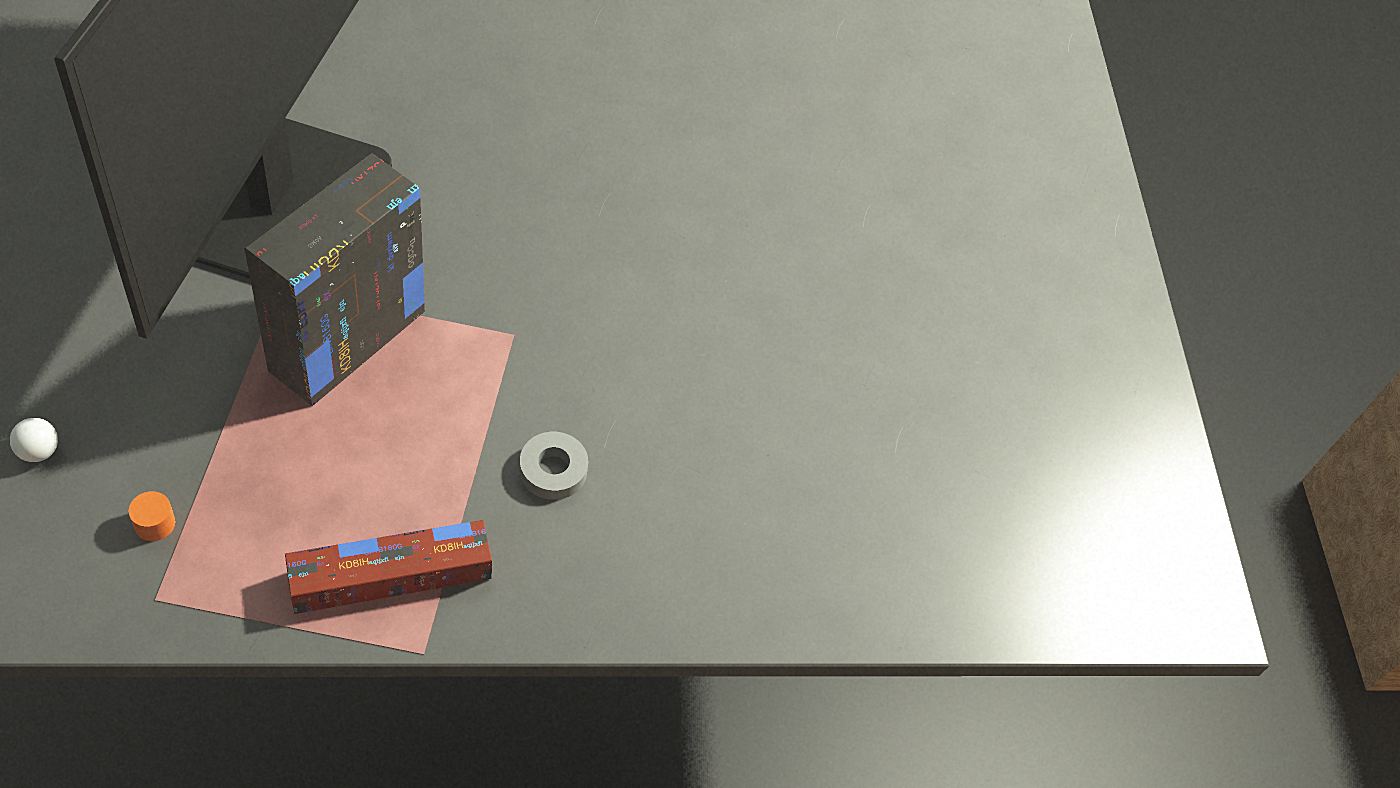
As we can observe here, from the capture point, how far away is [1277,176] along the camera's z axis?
325.7cm

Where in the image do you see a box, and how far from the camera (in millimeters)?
(339, 277), 1466 millimeters

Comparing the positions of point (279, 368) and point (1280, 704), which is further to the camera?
point (1280, 704)

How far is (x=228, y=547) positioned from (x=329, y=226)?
32.3cm

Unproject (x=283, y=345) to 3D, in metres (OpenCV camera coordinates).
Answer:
(-0.409, -0.048, 1.519)

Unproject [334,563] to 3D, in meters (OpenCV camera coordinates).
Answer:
(-0.341, 0.158, 1.443)

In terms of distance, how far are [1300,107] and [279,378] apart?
8.461ft

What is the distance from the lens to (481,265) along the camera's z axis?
170.4cm

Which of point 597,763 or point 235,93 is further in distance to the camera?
point 597,763

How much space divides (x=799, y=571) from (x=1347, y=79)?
98.23 inches

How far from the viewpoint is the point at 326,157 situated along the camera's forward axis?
68.72 inches

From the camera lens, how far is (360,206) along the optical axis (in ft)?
4.814

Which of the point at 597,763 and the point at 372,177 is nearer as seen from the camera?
the point at 372,177

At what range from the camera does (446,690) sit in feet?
7.904

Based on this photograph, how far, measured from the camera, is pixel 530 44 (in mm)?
1898

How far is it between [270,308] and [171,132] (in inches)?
7.75

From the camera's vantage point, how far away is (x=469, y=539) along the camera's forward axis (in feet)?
4.835

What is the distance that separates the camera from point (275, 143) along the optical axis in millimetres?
1636
